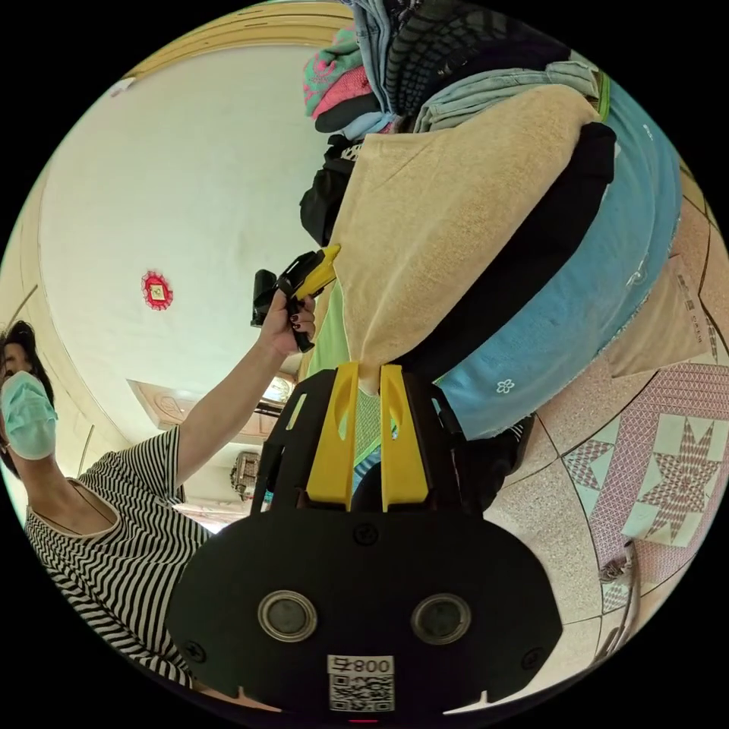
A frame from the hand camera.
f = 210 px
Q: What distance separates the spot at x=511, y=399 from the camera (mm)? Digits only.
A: 233
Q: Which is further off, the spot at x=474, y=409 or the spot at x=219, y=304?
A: spot at x=219, y=304
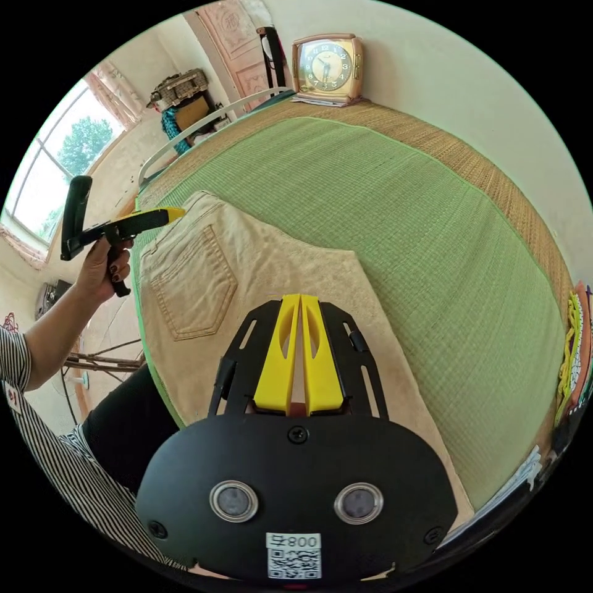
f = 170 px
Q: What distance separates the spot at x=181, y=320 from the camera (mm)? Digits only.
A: 202
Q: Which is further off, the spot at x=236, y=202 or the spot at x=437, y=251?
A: spot at x=236, y=202
